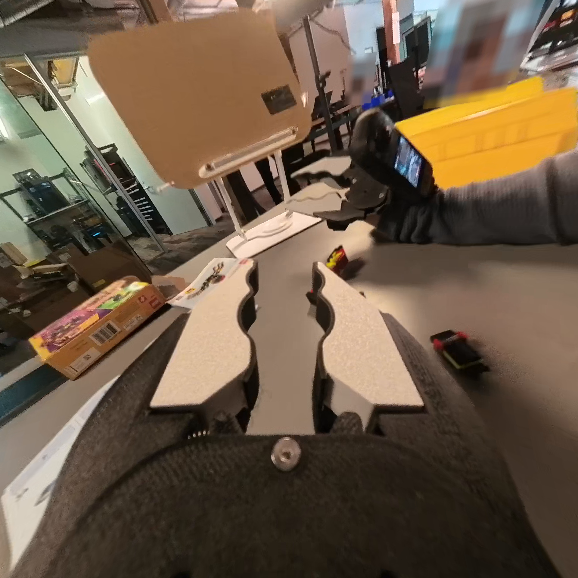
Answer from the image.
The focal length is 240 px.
Which one is more in the foreground, the yellow bin near (488, 134) or the white stand near (276, 231)? Answer in a sentence. The yellow bin is closest.
Checking: how far is the grey table near (438, 297) from my camera right now? Answer in a sentence. It's about 233 mm away.
Is it pixel (184, 68) or pixel (103, 185) that's closer to the camera? Answer in a sentence. Pixel (184, 68) sits closer.
Find the distance between pixel (495, 164) and the camera. Answer in a sentence. It's roughly 370 mm from the lens.
What is the distance between the yellow bin near (488, 134) and the grey table near (438, 297), measured point to point? Tell me briefly. About 297 mm, straight-line.
What's the 3D distance pixel (15, 390) to the white stand near (276, 231)? Answer in a sentence. My estimate is 492 mm.
Guess how far pixel (15, 390) is from the lens. Tell me briefly. Roughly 357 mm.
